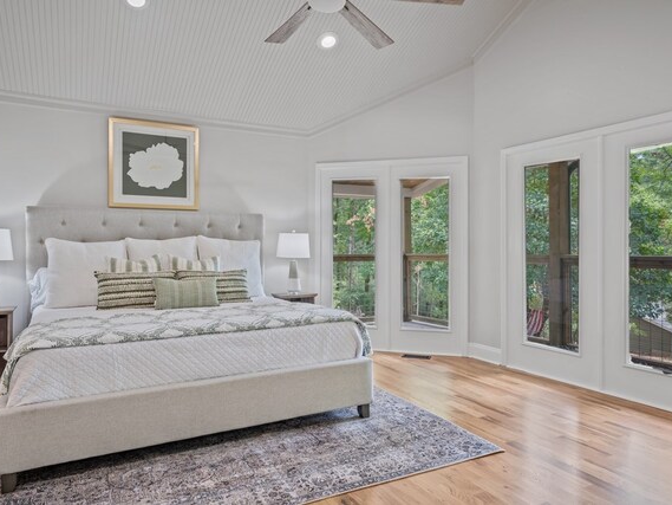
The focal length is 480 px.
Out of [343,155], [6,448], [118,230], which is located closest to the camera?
[6,448]

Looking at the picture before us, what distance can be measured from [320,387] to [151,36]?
290 centimetres

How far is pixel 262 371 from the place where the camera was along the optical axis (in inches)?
111

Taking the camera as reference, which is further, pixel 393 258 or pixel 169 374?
pixel 393 258

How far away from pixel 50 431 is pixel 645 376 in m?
3.72

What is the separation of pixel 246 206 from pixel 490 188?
2.52 m

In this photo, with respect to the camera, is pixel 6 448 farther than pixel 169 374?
No

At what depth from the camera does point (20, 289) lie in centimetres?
415

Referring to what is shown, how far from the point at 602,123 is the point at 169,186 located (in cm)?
385

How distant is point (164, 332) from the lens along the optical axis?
259 cm

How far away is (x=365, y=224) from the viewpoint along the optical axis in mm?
5289

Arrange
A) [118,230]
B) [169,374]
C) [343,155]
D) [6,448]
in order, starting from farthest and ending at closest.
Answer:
[343,155] → [118,230] → [169,374] → [6,448]

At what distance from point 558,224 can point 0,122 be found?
480 centimetres

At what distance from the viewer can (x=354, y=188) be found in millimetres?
5287

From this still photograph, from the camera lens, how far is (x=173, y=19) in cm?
357

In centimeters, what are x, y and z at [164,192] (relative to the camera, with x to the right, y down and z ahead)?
(-167, -59, 471)

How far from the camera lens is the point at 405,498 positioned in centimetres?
212

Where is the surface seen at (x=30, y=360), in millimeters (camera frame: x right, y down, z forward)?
(-1422, 500, 2262)

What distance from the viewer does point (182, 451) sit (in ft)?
8.61

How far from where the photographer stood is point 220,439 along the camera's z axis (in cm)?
279

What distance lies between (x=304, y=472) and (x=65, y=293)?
244 cm

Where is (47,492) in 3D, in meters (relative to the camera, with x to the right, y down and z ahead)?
(-1.30, 1.08, 2.19)

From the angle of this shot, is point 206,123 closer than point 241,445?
No
